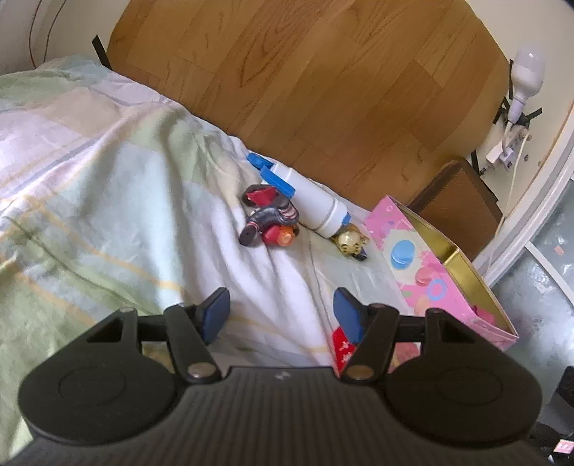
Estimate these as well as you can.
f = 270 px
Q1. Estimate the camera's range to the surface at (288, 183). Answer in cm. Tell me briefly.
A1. The depth of the surface at (288, 183) is 29.8 centimeters.

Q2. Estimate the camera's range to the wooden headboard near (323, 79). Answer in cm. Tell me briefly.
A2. The depth of the wooden headboard near (323, 79) is 40.0 centimeters.

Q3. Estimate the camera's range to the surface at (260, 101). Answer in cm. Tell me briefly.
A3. The depth of the surface at (260, 101) is 42.1 centimeters.

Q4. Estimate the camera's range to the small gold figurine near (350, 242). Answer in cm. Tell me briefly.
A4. The depth of the small gold figurine near (350, 242) is 32.3 centimeters.

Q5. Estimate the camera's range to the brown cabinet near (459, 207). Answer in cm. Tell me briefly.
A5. The depth of the brown cabinet near (459, 207) is 55.2 centimeters.

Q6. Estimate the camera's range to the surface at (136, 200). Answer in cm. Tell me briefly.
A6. The depth of the surface at (136, 200) is 18.2 centimeters.

